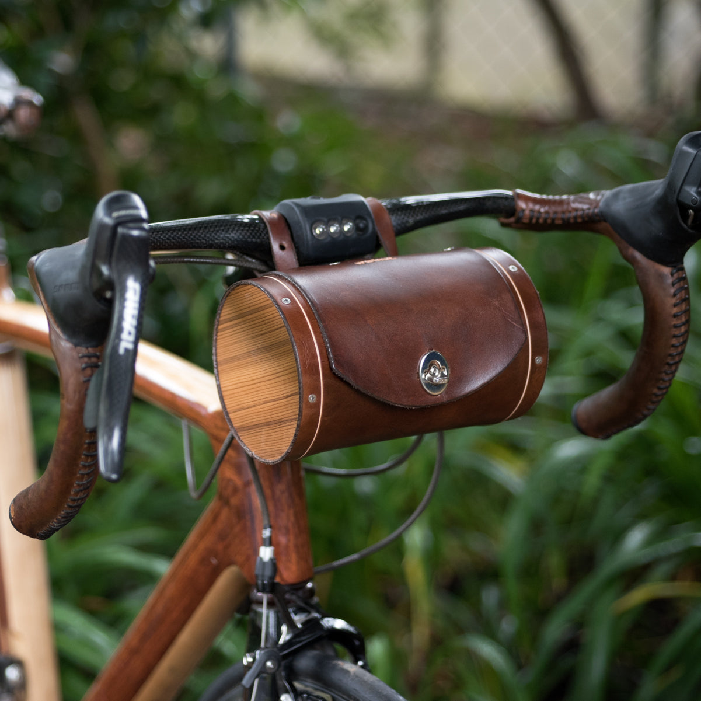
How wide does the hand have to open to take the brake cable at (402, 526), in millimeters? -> 4 millimeters
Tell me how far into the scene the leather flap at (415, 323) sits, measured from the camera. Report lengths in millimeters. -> 723 millimeters
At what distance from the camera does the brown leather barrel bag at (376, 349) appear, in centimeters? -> 70.9 centimeters
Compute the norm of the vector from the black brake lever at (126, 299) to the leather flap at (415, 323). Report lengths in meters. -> 0.187 meters
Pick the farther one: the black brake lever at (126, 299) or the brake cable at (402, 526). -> The brake cable
